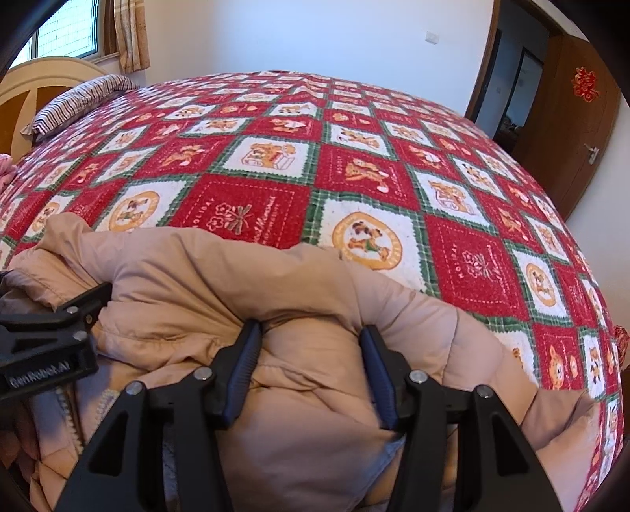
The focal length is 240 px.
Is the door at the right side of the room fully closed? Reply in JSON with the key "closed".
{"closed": "no"}
Range to the large bed at [354, 166], in millimeters? Just the number.
224
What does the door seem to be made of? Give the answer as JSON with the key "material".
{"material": "wood"}
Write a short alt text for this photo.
Gripper holding puffy beige fabric in a bedroom
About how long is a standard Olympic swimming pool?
A standard Olympic swimming pool is 50 metres long.
